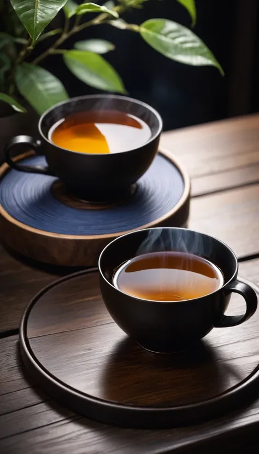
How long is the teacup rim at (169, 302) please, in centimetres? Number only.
8.9
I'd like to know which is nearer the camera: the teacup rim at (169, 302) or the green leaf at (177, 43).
teacup rim
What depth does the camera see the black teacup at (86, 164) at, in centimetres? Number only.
74.4
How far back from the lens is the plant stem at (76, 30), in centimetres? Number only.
86.4
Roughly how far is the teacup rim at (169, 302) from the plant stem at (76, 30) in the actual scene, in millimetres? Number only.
354
